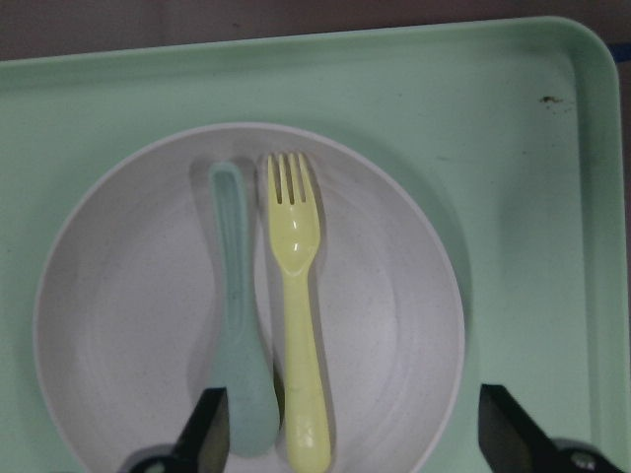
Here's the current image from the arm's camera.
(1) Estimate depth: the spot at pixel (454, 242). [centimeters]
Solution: 23.3
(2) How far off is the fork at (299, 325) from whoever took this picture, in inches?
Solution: 8.9
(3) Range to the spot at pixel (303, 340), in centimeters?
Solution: 22.5
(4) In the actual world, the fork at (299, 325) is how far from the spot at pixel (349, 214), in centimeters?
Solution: 6.0
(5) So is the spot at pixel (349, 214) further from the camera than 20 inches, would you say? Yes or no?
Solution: no
